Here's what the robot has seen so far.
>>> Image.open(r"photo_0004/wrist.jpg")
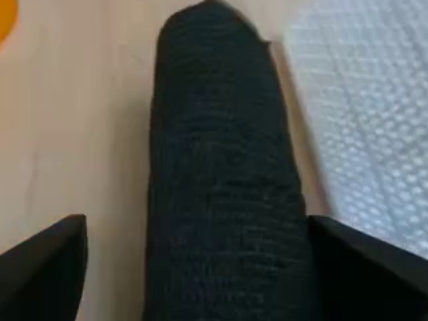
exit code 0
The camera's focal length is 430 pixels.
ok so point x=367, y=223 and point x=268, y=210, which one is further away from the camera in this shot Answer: Point x=367, y=223 is further.
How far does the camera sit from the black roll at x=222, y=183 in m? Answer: Approximately 0.092 metres.
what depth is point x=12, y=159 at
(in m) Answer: Roughly 0.103 metres from the viewpoint.
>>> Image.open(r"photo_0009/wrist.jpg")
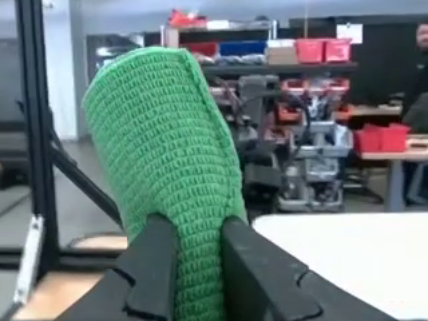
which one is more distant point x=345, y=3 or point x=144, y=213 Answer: Point x=345, y=3, I'd say.
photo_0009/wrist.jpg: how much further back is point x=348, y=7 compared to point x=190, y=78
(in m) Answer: Point x=348, y=7 is 4.494 metres farther back.
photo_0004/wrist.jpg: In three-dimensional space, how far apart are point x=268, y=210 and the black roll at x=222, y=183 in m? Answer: It comes to 0.011 metres.
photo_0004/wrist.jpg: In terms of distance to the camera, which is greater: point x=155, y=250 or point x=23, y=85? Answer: Point x=23, y=85, I'd say.
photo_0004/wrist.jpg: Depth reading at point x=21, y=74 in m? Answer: 0.114 metres, roughly.
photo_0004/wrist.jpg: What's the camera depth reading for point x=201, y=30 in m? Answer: Approximately 0.111 metres.
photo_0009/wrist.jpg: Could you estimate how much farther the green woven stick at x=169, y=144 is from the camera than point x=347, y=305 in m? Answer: Estimated 0.045 metres.
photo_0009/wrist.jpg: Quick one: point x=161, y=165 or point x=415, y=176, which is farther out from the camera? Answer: Point x=415, y=176 is deeper.
